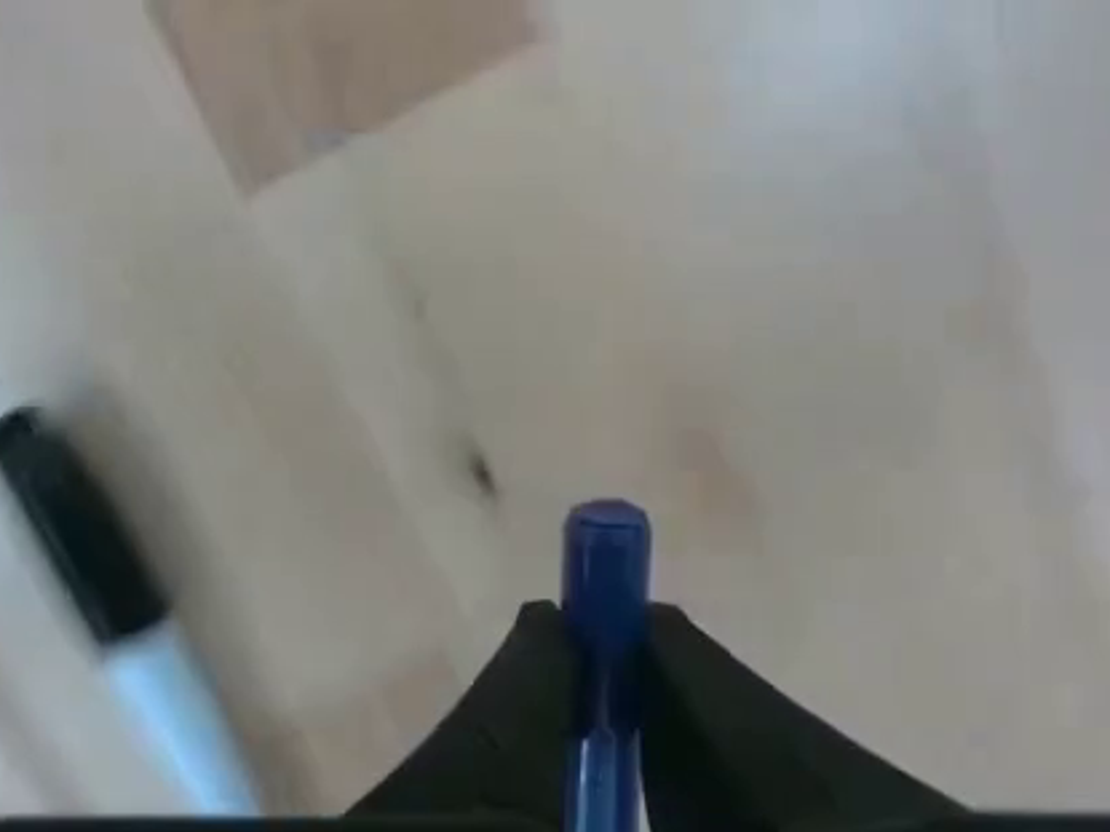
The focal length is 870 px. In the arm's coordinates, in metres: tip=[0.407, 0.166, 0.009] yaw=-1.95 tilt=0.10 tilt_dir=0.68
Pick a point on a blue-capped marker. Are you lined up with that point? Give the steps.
Blue-capped marker: pixel (597, 603)
Spot straight below the gripper: (601, 571)
Offset right in the picture ≈ -0.001 m
Offset up in the picture ≈ 0.007 m, after correcting for the viewing angle (in raw pixels, the point is below the landing spot)
Picture right, in the arm's axes = (cos(yaw), sin(yaw)) = (cos(-1.95), sin(-1.95)) = (-0.370, -0.929)
Picture up, in the arm's axes = (-sin(yaw), cos(yaw)) = (0.929, -0.370)
Move = offset right * picture right + offset up * picture up = -0.001 * (-0.370, -0.929) + 0.007 * (0.929, -0.370) = (0.007, -0.002) m
Target = tip + move = (0.407, 0.166) + (0.007, -0.002) = (0.414, 0.164) m
Distance to move = sqrt(0.007^2 + (-0.002)^2) = 0.007 m
Lined up (within 0.02 m)? 0.007 < 0.02, so yes
